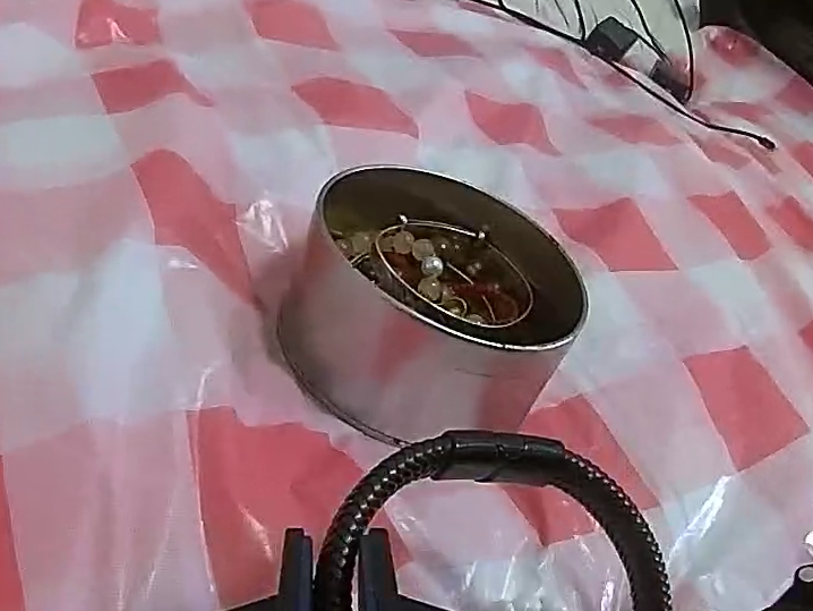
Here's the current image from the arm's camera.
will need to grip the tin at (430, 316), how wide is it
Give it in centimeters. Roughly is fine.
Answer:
Roughly 9cm.
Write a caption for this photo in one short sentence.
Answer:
A gripper holds a black braided band near an open metallic tin of jewelry on a red and white checkered cloth.
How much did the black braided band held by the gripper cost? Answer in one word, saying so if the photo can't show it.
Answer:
Unknown
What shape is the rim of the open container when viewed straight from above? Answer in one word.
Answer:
Circle
